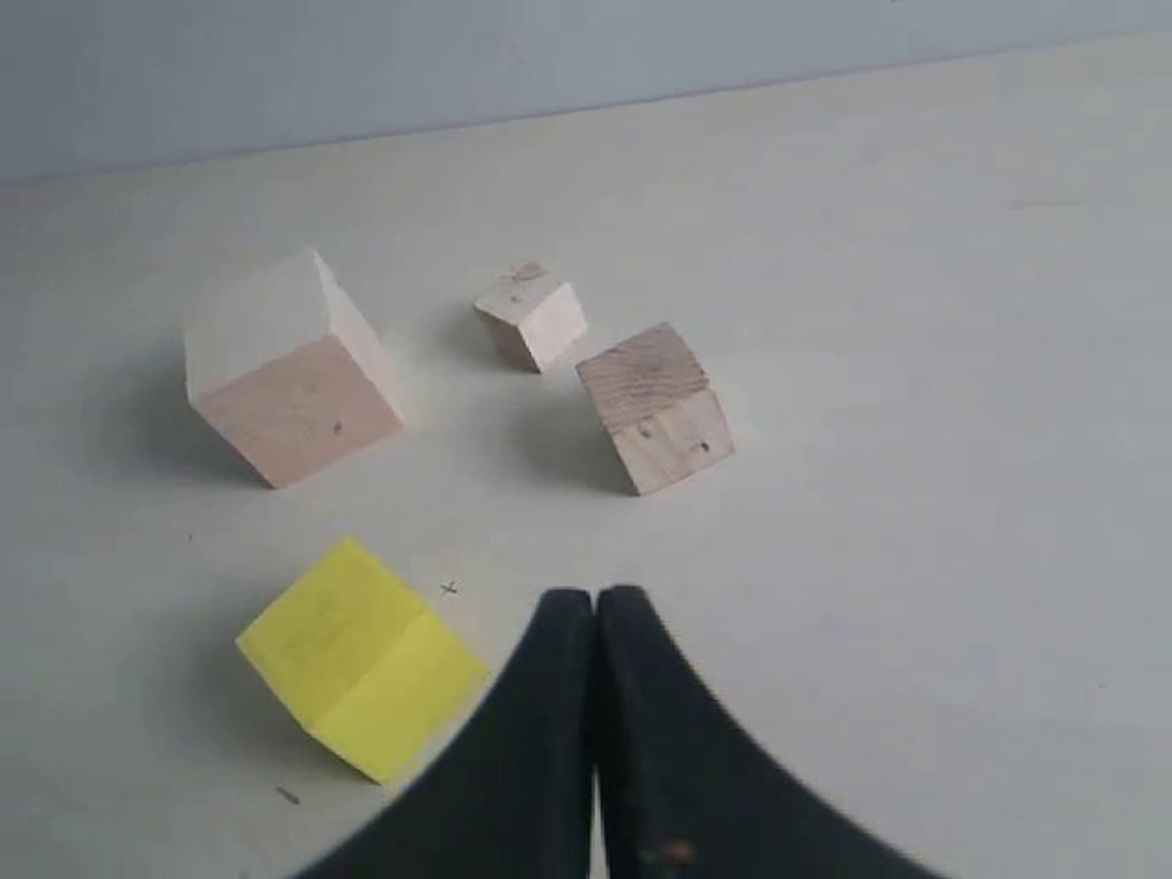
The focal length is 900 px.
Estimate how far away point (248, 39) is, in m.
0.702
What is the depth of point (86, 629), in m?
0.480
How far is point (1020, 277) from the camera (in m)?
0.432
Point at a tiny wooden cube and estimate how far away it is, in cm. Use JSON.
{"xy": [656, 403], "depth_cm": 38.3}
